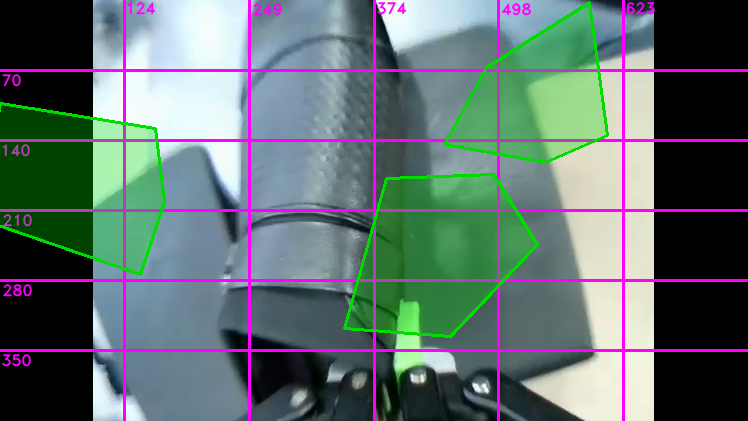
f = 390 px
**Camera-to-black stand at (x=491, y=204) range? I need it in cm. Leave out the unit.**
25.5

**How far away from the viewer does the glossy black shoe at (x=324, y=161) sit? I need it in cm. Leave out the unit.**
12.7

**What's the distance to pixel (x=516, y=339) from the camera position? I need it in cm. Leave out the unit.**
25.4

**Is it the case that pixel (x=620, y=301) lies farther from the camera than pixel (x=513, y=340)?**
yes

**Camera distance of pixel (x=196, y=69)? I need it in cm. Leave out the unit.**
169.0

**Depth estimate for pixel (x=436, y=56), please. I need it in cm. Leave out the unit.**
25.6

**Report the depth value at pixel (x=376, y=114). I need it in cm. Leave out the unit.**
13.7

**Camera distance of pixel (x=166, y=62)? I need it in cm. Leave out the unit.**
178.9

